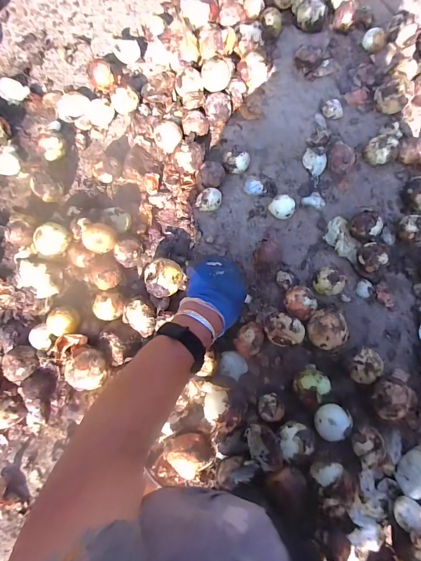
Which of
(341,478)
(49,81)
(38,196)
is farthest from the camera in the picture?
(49,81)

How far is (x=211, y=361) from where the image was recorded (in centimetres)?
51.4

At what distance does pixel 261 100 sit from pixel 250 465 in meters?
0.73

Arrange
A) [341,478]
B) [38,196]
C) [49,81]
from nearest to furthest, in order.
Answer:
[341,478]
[38,196]
[49,81]

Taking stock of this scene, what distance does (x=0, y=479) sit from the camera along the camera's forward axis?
486 millimetres

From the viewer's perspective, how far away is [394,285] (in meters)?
0.60

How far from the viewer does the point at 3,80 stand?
25.42 inches

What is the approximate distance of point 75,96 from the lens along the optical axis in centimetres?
63.5

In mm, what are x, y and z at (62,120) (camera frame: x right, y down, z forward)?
(-310, -336, 632)

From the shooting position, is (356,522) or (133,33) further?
(133,33)

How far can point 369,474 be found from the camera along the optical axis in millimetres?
510

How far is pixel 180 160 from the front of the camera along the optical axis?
0.59 meters

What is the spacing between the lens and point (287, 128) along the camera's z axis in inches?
26.25

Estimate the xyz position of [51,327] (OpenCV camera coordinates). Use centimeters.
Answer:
(-27.0, 8.0, 51.0)

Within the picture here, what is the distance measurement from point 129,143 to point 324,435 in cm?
67.0

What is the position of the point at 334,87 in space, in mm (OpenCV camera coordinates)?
(288, -449, 701)

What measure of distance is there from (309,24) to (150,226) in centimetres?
61.2

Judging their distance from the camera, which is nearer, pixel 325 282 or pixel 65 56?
pixel 325 282

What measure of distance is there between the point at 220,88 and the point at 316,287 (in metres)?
0.46

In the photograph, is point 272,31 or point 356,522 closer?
point 356,522

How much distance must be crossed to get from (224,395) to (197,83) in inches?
24.47

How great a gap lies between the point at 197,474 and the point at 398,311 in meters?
0.47

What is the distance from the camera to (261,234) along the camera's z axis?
60.8 cm
